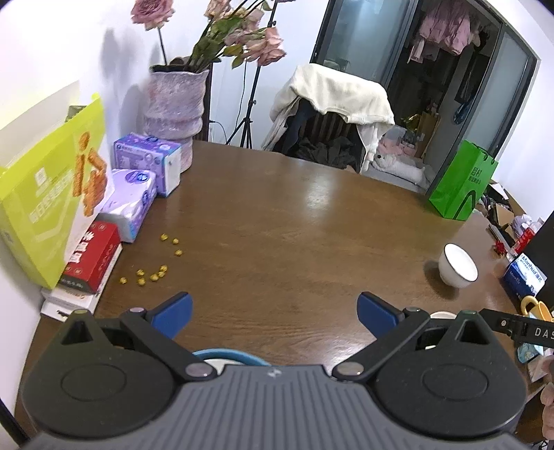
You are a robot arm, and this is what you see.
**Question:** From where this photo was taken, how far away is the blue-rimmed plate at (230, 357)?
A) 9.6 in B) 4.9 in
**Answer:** A

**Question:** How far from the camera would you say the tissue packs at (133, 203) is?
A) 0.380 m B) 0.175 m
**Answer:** A

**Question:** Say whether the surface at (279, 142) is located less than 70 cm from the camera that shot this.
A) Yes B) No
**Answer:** B

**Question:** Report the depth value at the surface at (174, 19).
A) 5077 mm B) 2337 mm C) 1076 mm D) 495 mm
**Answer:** D

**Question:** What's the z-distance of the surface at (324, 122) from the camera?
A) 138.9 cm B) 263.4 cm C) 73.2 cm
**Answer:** A

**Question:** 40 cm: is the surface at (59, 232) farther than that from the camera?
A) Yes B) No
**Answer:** B

